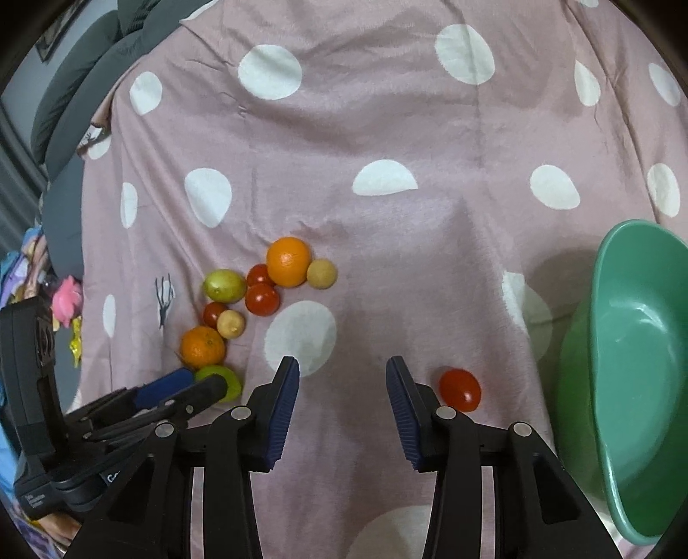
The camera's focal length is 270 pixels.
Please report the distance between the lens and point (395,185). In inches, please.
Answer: The camera is 10.0 inches from point (395,185).
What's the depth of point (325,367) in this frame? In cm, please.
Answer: It's roughly 19.3 centimeters from the lens.
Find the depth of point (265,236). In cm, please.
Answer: Looks like 25.3 centimeters.
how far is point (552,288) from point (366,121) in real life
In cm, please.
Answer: 22.8 centimeters or so.
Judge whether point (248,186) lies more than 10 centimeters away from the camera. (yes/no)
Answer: Yes
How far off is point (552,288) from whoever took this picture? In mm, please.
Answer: 160 millimeters, roughly.
